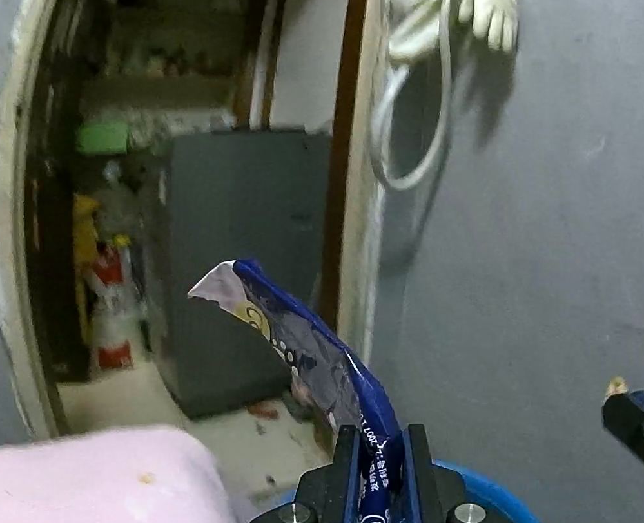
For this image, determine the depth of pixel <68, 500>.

204 mm

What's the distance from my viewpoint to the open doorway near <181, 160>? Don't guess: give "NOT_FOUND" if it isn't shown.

970 mm

